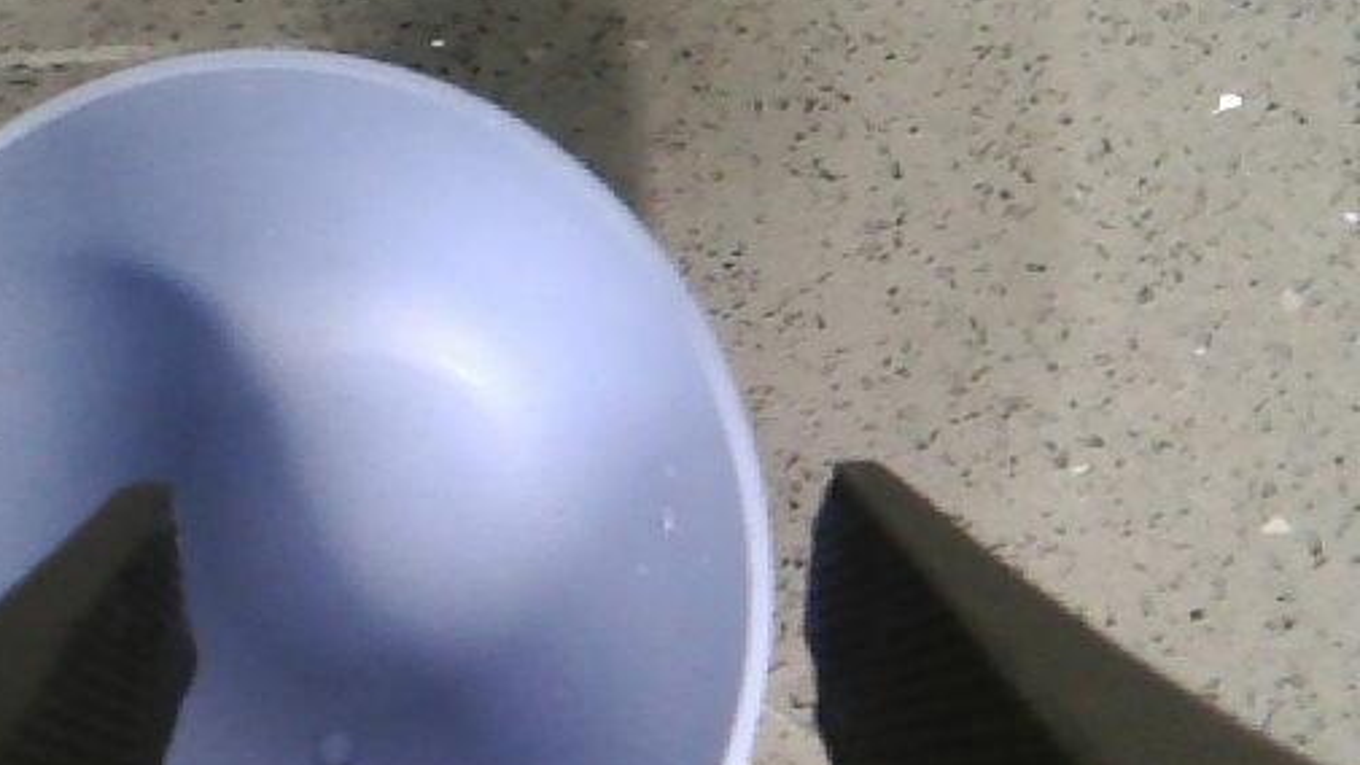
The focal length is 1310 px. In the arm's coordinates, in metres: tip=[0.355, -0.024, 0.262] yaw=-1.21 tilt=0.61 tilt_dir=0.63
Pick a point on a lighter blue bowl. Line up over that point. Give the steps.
Lighter blue bowl: at (302, 286)
Going straight down, the gripper lands at: (625, 542)
Error right in the image ≈ -0.062 m
Error up in the image ≈ 0.048 m
Image right, in the arm's axes = (cos(yaw), sin(yaw)) = (cos(-1.21), sin(-1.21)) = (0.353, -0.936)
Image up, in the arm's axes = (-sin(yaw), cos(yaw)) = (0.936, 0.353)
Move = error right · image right + error up · image up = -0.062 · (0.353, -0.936) + 0.048 · (0.936, 0.353) = (0.023, 0.075) m
New position = tip + move = (0.355, -0.024) + (0.023, 0.075) = (0.378, 0.051) m
Length of the move = √(0.023² + 0.075²) = 0.078 m
Already lined up (within 0.02 m)? 0.078 ≥ 0.02, so no
